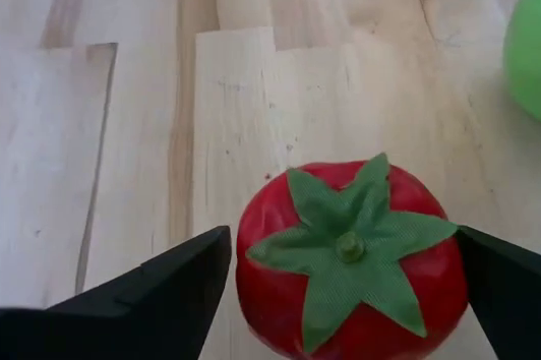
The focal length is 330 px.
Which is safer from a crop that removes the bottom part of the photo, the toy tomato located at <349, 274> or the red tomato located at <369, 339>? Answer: the toy tomato
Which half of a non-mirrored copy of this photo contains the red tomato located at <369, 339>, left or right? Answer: right
